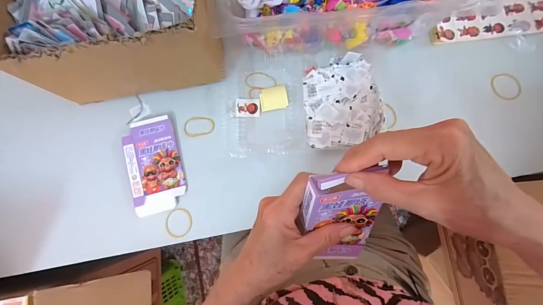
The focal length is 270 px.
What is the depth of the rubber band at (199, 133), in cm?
44.8
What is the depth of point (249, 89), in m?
0.439
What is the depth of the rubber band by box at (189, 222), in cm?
42.8
